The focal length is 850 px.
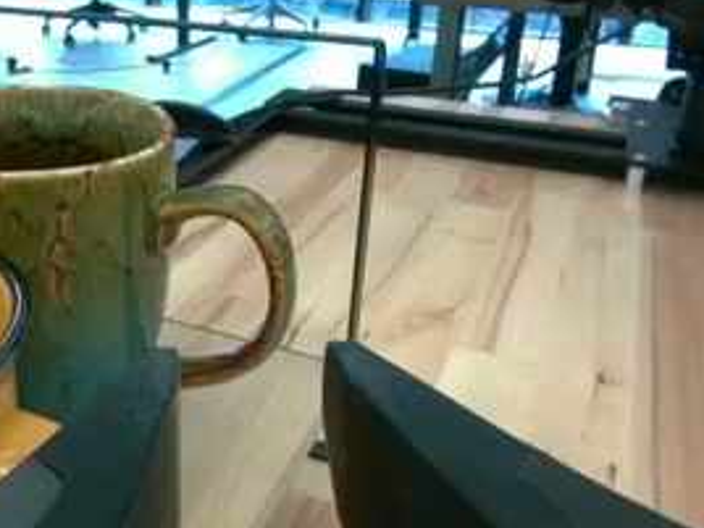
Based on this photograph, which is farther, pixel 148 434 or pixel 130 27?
pixel 130 27

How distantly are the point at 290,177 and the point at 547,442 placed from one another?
1.149 feet

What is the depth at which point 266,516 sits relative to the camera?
27.8cm

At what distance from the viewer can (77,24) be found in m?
4.486

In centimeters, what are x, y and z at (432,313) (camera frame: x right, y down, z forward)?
(4.2, 2.8, 50.6)

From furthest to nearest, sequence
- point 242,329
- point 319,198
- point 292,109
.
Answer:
1. point 292,109
2. point 319,198
3. point 242,329

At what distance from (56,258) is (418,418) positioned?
0.562 ft

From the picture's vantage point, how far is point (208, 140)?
2.319 ft

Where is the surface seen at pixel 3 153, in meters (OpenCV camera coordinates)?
(-0.127, -0.041, 0.295)

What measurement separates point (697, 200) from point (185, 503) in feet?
1.815

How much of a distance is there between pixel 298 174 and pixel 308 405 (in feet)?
1.287

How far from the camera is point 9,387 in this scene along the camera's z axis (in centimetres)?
17.4

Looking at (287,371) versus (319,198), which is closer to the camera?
(287,371)

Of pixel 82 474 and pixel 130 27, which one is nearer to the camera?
pixel 82 474

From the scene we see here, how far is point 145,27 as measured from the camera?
4.318 m

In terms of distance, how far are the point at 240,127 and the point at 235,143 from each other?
0.083 ft

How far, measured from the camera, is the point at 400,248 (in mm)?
588

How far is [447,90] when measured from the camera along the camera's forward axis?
6.958 ft

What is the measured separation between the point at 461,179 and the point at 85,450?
0.661 meters

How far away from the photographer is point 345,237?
0.593 m

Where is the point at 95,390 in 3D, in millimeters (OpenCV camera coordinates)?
(-81, 40, 262)

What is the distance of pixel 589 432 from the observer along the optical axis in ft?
1.372

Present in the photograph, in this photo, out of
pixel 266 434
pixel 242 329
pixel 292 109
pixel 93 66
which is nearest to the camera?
pixel 266 434
